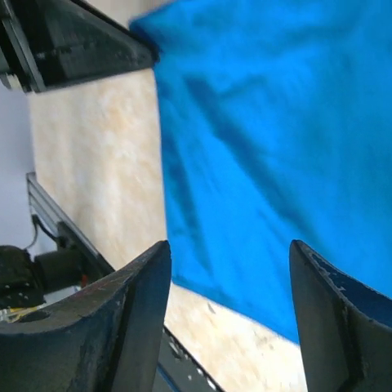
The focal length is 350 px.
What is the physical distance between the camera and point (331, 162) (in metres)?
0.19

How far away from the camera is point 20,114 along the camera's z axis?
0.75 m

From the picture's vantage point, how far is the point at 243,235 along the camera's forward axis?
0.882 ft

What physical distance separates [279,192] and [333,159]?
48mm

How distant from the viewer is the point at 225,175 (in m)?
0.27

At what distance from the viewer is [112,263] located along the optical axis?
50.7cm

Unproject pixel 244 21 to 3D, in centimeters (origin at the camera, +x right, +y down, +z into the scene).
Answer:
(3.1, -11.2, 22.4)

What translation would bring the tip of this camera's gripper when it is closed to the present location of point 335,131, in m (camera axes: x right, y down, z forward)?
(0.063, -0.057, 0.040)

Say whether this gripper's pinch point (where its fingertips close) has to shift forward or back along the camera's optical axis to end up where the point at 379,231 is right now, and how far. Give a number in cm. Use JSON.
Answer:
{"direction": "forward", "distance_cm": 3.0}

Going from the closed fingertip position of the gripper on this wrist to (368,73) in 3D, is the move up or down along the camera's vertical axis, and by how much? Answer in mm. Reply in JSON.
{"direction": "up", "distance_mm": 83}

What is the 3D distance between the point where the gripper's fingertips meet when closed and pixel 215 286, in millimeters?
173

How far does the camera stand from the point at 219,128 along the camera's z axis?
0.27 meters

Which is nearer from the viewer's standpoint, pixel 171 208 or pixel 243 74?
pixel 243 74

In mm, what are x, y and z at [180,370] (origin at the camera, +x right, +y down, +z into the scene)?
(-16, 196, 398)

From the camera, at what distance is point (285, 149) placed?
0.22 meters

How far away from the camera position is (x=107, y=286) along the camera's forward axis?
0.317ft

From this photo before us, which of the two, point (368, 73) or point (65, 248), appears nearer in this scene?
point (368, 73)

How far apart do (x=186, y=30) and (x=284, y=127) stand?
117 mm

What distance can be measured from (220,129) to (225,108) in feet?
0.06

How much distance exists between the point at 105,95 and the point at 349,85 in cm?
31.6

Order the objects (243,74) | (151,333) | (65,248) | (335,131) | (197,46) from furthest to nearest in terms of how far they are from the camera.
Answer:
(65,248) → (197,46) → (243,74) → (335,131) → (151,333)

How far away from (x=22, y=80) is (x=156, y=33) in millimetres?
112

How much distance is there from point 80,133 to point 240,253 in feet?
1.08

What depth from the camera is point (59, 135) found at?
0.59 m

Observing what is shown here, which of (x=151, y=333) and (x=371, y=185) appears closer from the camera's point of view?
(x=151, y=333)

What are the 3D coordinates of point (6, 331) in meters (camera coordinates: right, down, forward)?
(-0.022, 0.016, 0.044)

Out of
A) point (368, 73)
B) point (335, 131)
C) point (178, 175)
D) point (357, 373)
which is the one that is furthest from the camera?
point (178, 175)
